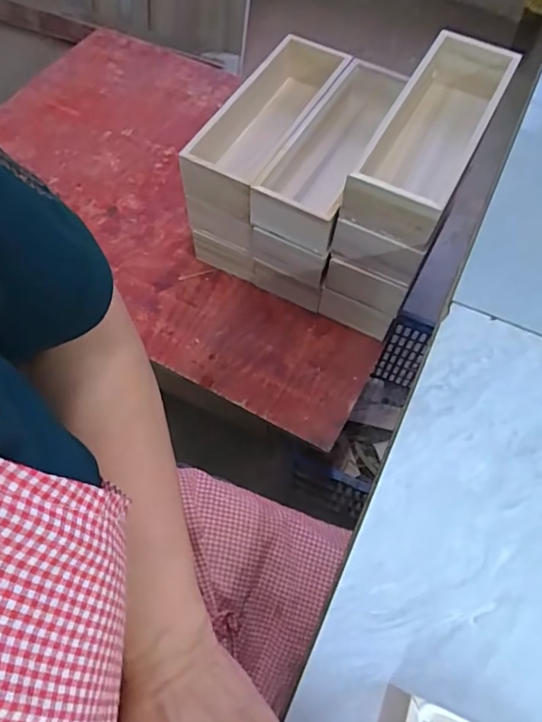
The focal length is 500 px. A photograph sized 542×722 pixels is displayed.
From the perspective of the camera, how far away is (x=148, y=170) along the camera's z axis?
0.839m

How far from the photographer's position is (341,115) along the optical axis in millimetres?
696

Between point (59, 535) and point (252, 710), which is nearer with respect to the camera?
point (59, 535)

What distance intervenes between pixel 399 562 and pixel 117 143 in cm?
80.9

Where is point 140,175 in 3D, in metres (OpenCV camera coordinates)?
(-0.216, -0.307, 0.829)

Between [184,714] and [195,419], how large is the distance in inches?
34.84

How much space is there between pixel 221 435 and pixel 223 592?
2.358 ft

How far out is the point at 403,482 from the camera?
1.231 feet

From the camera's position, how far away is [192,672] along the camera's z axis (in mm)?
276

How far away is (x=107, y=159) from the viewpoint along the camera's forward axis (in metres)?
0.853

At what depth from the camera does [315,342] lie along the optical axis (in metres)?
0.701

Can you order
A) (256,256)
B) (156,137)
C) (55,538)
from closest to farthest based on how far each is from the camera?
1. (55,538)
2. (256,256)
3. (156,137)

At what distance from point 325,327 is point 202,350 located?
0.579ft

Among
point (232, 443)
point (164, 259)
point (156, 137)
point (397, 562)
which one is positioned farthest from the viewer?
point (232, 443)

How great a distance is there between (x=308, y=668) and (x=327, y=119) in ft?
2.068

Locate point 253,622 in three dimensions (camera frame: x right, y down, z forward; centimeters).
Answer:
(-1.5, 21.5, 41.1)

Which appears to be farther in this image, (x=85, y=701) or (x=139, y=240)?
(x=139, y=240)

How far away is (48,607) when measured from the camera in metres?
0.151

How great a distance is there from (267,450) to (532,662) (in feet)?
2.489

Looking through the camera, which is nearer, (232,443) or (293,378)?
(293,378)

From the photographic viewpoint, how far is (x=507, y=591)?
0.340 metres

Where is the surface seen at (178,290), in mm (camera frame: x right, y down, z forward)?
(-136, -104, 734)

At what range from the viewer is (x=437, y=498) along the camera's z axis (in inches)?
14.54
